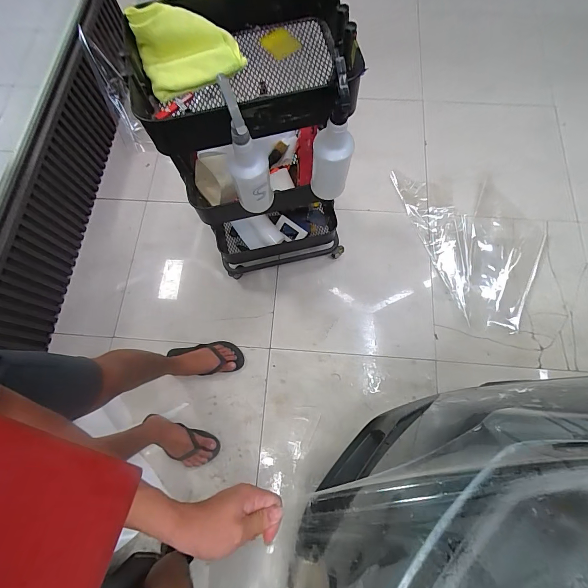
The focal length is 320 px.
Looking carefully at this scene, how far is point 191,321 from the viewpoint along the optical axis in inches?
48.47

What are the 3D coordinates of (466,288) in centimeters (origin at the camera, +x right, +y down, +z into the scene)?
(67.2, -2.3, 126.2)

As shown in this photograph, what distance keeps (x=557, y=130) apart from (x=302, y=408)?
1613 millimetres

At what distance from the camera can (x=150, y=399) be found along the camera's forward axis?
44.28 inches

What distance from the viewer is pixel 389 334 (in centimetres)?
121.3

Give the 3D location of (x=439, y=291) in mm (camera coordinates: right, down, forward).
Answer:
(562, -9, 1254)

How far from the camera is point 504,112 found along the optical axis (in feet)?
4.943

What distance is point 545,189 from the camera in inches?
53.42

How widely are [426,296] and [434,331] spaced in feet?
0.455

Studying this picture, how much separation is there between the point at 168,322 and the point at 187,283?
0.557ft

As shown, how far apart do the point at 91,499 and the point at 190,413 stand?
3.687 ft

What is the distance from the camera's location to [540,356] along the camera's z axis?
1.146m

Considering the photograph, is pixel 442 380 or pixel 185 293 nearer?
pixel 442 380

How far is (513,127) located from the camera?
1483 mm

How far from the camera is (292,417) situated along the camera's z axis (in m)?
1.116

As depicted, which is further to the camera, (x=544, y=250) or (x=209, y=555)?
(x=544, y=250)

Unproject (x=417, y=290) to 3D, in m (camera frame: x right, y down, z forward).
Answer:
(0.479, -0.013, 1.260)

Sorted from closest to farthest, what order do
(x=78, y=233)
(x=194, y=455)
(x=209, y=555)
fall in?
(x=209, y=555) < (x=194, y=455) < (x=78, y=233)

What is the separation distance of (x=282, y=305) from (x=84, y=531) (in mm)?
1152

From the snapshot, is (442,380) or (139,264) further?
(139,264)

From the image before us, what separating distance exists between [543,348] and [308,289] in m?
0.869

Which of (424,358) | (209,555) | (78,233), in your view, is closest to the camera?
(209,555)

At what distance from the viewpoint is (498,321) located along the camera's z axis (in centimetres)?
121.3
